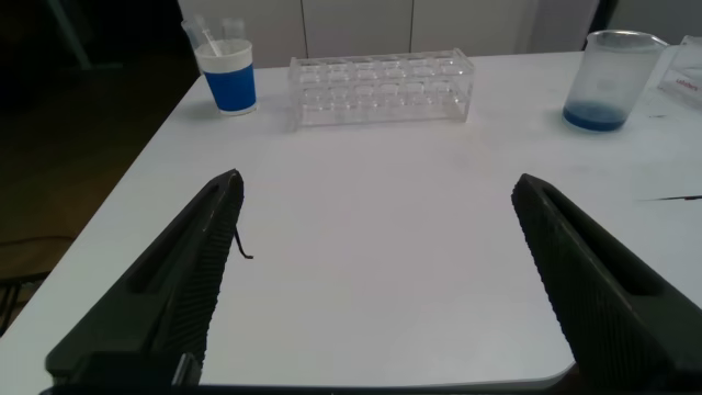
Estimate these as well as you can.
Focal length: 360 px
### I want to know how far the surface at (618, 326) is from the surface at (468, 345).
0.199 m.

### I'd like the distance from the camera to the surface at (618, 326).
0.070 m.

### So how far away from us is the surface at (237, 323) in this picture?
0.271 m.

